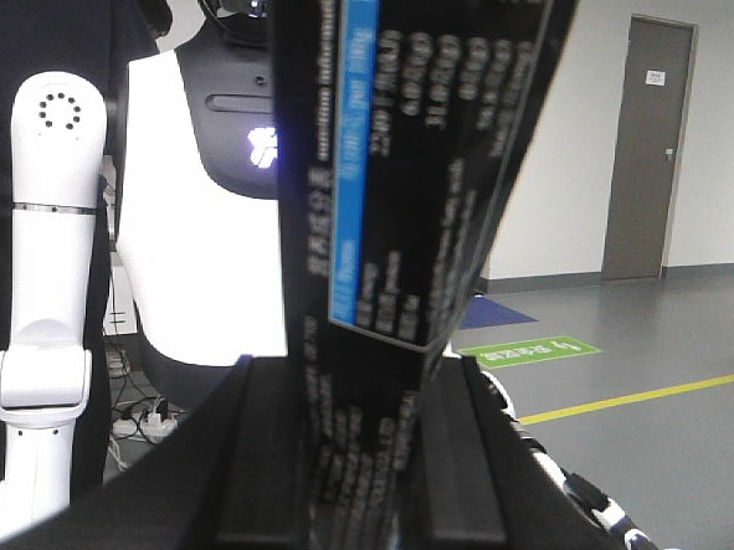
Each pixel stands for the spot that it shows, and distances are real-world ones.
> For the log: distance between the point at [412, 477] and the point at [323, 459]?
Somewhere around 1.3 cm.
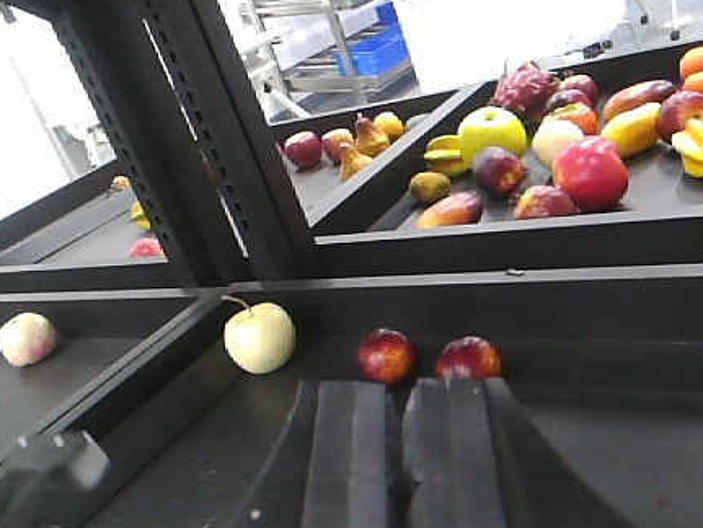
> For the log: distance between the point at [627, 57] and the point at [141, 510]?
Somewhere around 111.1 cm.
